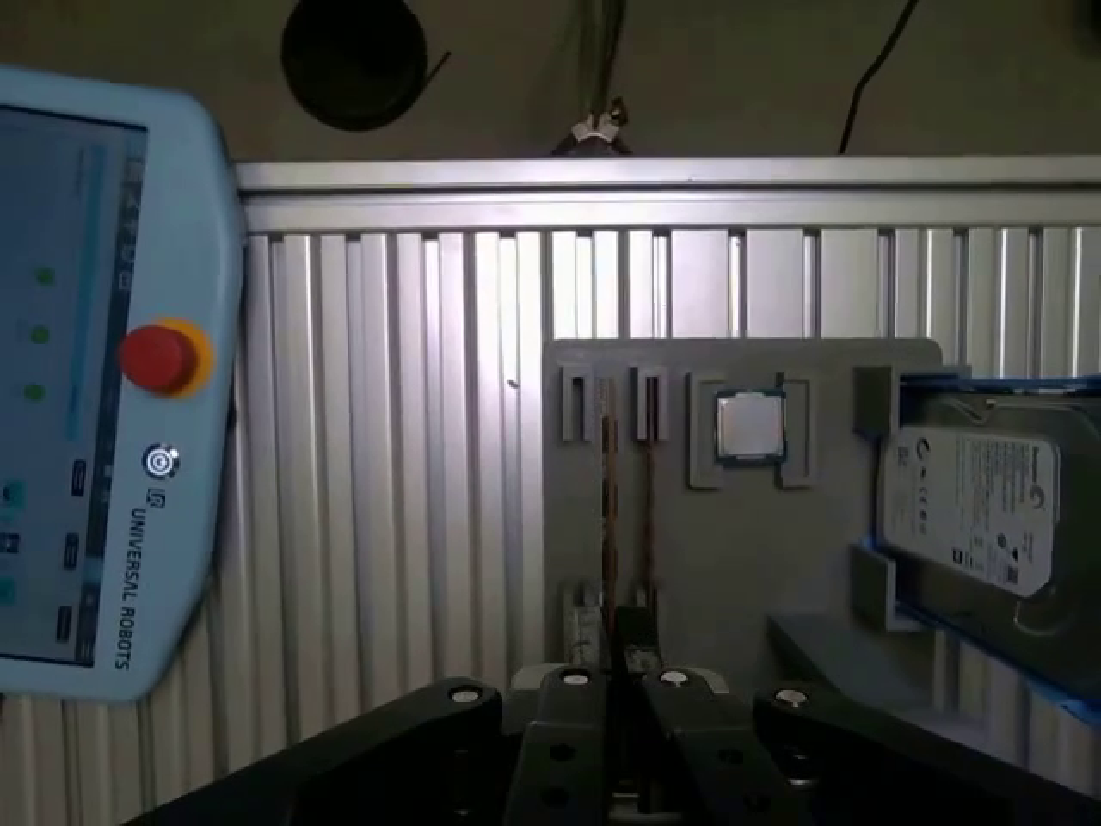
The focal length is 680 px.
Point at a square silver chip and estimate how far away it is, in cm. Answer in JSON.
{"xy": [749, 425], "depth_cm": 33.8}
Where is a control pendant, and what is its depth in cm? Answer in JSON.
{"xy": [102, 381], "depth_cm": 32.1}
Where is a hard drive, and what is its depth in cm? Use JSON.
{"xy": [972, 510], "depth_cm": 27.3}
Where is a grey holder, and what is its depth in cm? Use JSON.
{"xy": [756, 551], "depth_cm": 35.3}
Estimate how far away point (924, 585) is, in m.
0.307
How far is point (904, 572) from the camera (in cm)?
32.3
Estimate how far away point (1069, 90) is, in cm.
118.3
